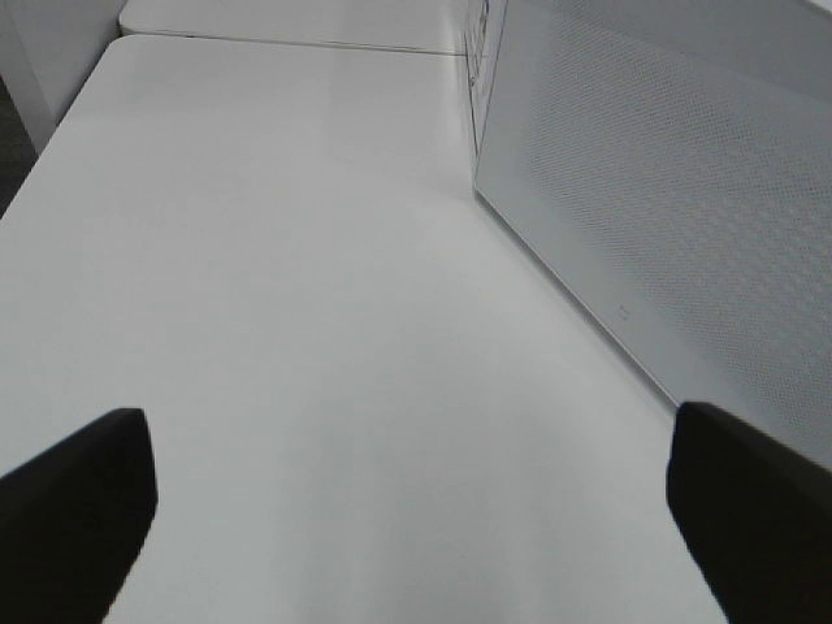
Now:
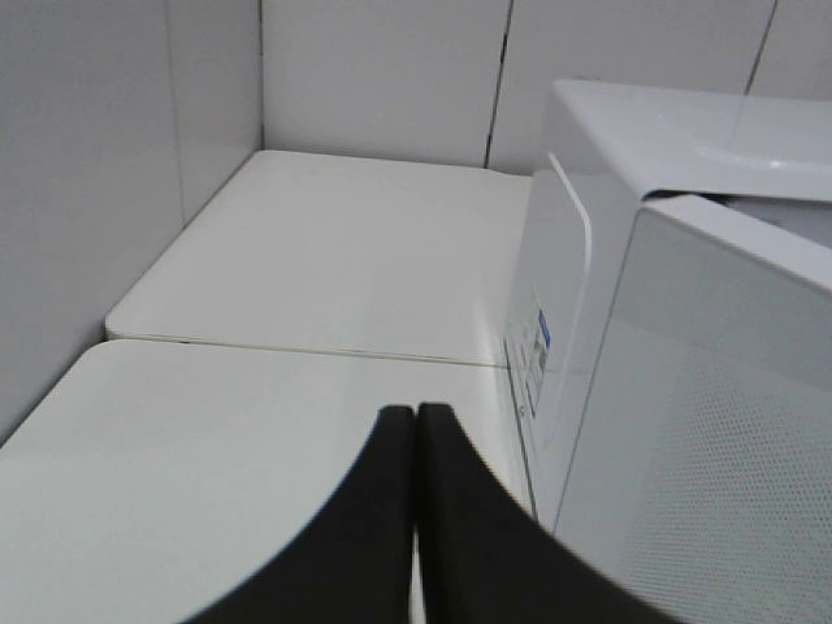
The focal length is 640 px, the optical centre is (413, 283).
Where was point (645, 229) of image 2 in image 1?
out of view
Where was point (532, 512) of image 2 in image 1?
[474, 151]
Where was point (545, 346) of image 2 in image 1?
[486, 14]
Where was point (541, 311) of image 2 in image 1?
out of view
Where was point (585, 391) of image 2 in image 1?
[501, 30]
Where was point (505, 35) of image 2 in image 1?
out of view
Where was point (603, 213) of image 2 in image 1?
out of view
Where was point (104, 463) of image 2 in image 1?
[149, 123]
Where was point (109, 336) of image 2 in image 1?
[125, 31]
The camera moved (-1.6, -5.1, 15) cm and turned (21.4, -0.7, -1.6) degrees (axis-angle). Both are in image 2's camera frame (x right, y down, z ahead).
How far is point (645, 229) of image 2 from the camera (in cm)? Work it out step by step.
Same point in image 1: out of view, so can't triangulate
Depth by eye ≈ 26.3 cm
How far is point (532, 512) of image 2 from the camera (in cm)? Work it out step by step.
Same point in image 1: (474, 151)
Lens distortion: small
Corrected for the turn = (474, 151) rotated by (-21.4, 0.7, 1.6) degrees = (482, 395)
Parallax in y = 395 - 512 = -117 px
Pixels from centre = 395 - 283 = 112 px
Depth = (focal length · move down - pixels from centre · move ahead) / parallax = (640 · (-5.1) - 112 · 15) / (-117) = (-3264 - 1680) / (-117) = -4944 / (-117) = 42.3 cm
